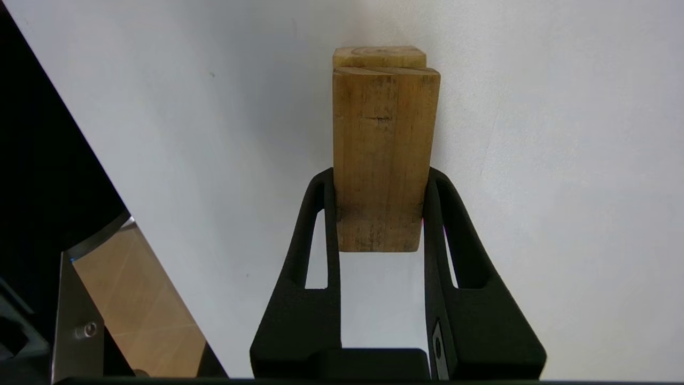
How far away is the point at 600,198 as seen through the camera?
0.707ft

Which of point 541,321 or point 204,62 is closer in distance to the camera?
point 204,62

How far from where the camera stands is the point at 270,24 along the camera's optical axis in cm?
16.3

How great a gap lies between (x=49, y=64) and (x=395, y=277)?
0.22 meters

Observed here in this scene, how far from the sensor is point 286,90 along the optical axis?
17.6 cm

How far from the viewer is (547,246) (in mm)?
230

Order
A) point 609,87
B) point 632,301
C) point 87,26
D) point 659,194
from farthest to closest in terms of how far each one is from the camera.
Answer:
point 632,301
point 659,194
point 609,87
point 87,26

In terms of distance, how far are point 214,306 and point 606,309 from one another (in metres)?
0.29

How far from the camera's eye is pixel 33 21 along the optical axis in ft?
0.52

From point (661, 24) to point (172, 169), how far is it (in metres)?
0.27

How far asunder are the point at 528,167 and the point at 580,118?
0.122ft

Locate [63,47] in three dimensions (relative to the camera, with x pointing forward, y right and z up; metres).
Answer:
(0.162, -0.132, 0.069)

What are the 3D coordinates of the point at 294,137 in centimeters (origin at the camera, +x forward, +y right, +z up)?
(18.7, -2.6, 3.1)

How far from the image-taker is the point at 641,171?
20.8cm

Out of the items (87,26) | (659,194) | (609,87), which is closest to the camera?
(87,26)

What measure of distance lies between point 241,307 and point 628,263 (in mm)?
271

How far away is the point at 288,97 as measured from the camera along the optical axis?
17.8cm

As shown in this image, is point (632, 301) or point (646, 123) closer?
point (646, 123)

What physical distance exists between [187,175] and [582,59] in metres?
0.22

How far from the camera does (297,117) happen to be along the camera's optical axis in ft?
0.60

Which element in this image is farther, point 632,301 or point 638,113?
point 632,301

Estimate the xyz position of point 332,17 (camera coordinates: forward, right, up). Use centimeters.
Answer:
(16.3, -0.5, 8.4)

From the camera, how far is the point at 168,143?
0.19m
